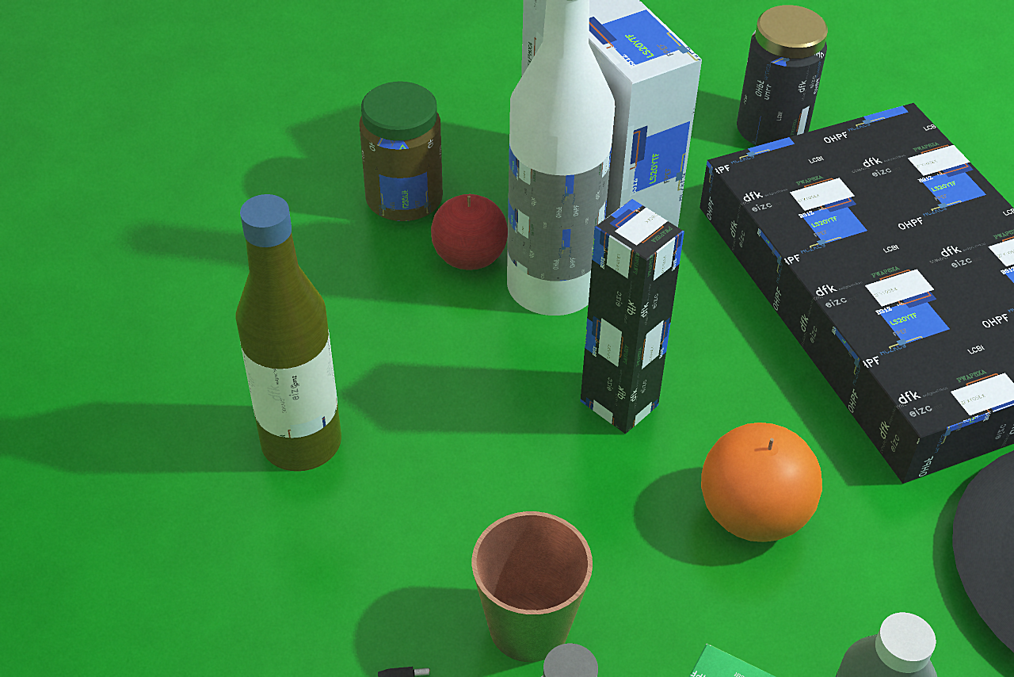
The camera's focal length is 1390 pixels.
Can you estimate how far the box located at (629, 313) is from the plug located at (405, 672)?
About 28.1cm.
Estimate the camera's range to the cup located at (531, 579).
Somewhere near 93.8cm.
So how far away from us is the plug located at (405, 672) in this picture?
Somewhere near 90.1cm.
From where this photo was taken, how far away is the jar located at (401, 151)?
Depth: 112.7cm.
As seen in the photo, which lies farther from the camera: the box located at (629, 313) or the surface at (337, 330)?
I think the surface at (337, 330).
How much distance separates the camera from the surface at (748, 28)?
Roughly 138.2cm.
